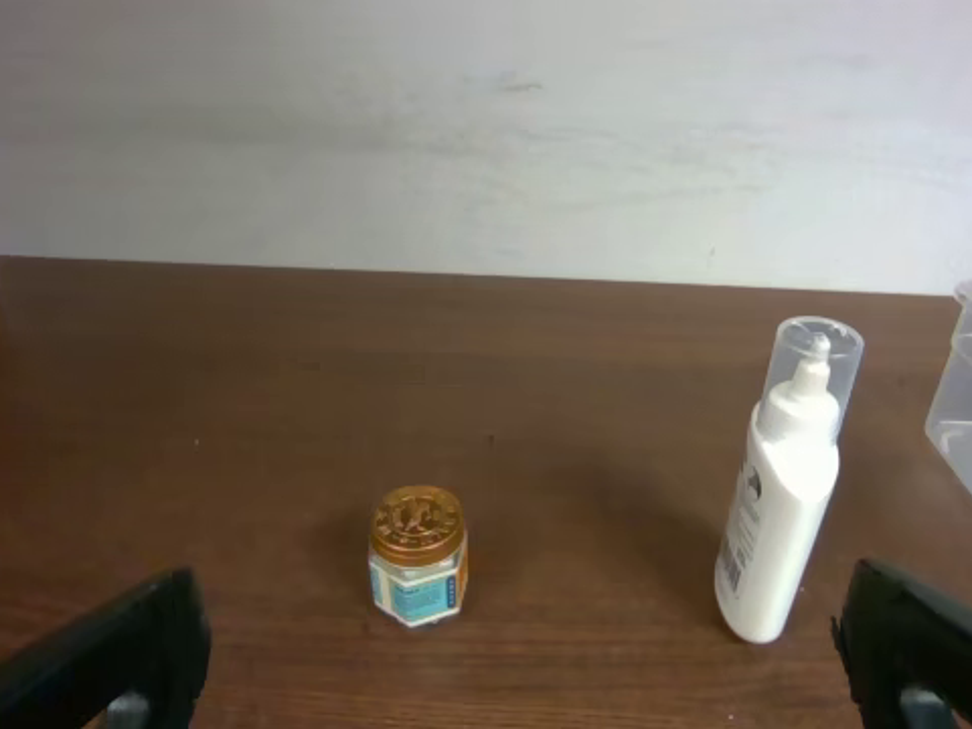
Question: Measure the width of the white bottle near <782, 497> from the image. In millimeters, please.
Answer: 33 millimeters

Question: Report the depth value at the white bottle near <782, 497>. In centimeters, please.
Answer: 23.8 centimeters

